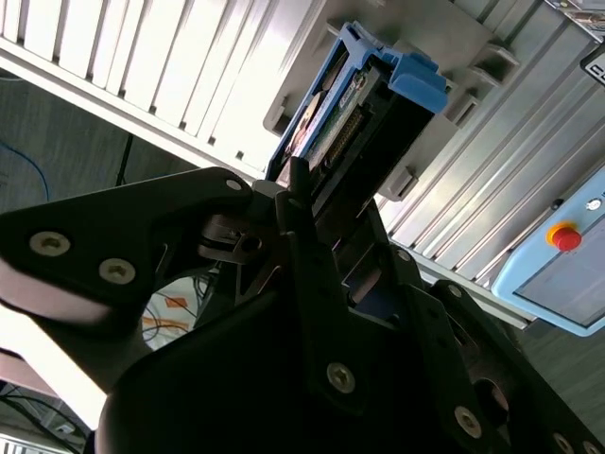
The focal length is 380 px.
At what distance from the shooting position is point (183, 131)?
473mm

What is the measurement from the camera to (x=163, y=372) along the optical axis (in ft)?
0.199

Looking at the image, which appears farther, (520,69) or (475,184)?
(475,184)

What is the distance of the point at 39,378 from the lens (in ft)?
0.262

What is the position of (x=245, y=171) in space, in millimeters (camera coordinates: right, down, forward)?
(-75, -71, 497)

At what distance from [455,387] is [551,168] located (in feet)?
1.644

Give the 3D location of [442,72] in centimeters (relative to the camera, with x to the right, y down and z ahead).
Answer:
(15.6, -16.9, 41.2)

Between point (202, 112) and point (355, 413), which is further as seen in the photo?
point (202, 112)

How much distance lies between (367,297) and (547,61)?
432 mm

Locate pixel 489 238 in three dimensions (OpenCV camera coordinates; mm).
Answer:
(268, 20, 532)

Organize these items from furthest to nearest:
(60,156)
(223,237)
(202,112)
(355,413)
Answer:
1. (60,156)
2. (202,112)
3. (223,237)
4. (355,413)

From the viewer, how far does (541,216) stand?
20.04 inches

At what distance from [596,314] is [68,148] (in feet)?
5.264

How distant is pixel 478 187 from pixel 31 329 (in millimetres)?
515

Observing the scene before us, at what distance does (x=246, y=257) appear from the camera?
113mm

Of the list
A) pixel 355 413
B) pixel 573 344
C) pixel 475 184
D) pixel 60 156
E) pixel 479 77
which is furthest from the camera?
pixel 573 344

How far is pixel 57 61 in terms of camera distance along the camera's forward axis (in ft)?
1.436

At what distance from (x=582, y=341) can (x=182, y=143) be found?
2.169 m

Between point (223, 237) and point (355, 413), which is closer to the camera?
point (355, 413)

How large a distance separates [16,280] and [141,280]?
20mm

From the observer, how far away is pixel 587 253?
50.1cm

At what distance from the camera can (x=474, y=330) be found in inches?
4.33

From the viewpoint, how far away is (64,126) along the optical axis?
133.2 centimetres
